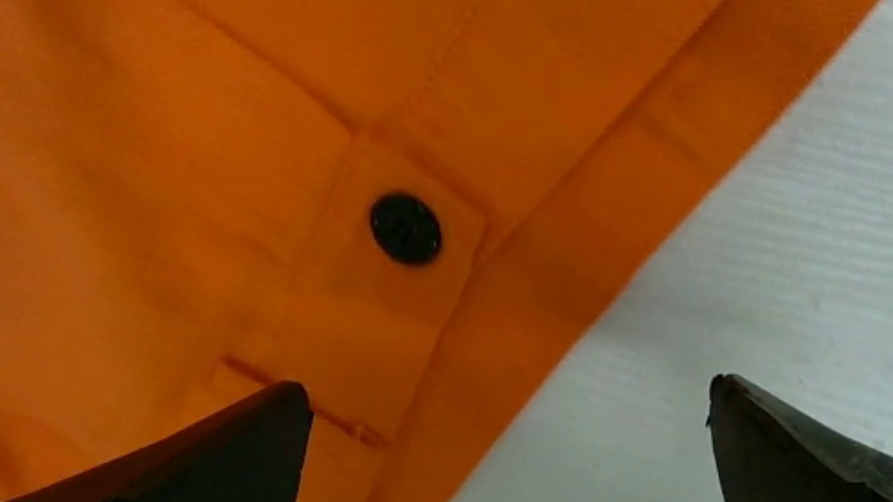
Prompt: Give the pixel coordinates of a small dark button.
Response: column 405, row 227

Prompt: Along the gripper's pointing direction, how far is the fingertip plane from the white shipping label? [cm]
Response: White shipping label not visible.

